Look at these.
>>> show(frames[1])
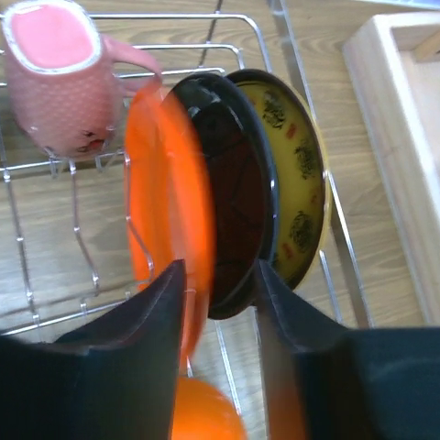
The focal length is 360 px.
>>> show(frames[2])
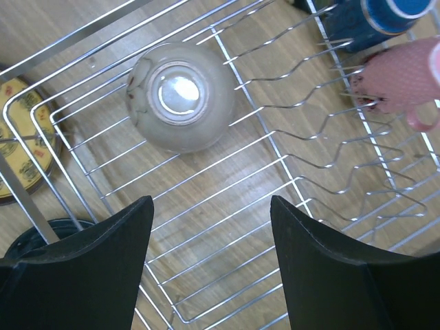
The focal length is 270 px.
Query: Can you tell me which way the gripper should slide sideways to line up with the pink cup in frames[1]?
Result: Left.
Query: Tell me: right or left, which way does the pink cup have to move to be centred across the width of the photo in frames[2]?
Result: Left.
